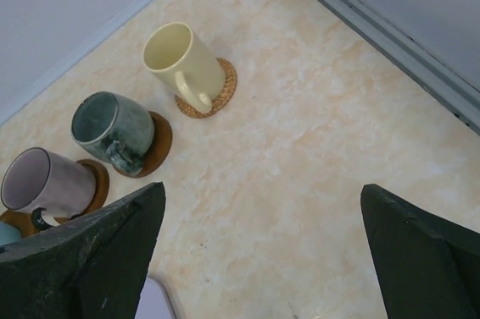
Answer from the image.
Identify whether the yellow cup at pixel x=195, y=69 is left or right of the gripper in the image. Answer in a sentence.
In this image, the yellow cup at pixel x=195, y=69 sits on the gripper's left.

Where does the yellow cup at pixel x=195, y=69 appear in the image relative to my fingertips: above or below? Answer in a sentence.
In the image, the yellow cup at pixel x=195, y=69 is above the fingertips.

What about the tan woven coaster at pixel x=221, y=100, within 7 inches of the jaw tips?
no

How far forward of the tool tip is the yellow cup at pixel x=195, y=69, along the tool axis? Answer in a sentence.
Looking down the gripper's axis, the fingertips are behind the yellow cup at pixel x=195, y=69 by 282 millimeters.

